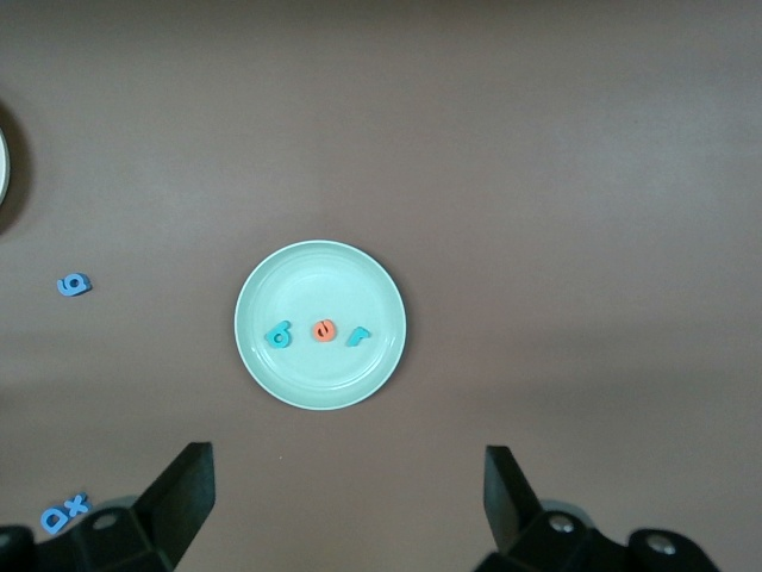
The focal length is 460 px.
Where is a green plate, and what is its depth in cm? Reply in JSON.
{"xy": [311, 283], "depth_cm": 55.0}
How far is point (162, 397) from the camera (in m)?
0.571
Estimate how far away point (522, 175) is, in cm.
54.1
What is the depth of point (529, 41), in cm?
52.7
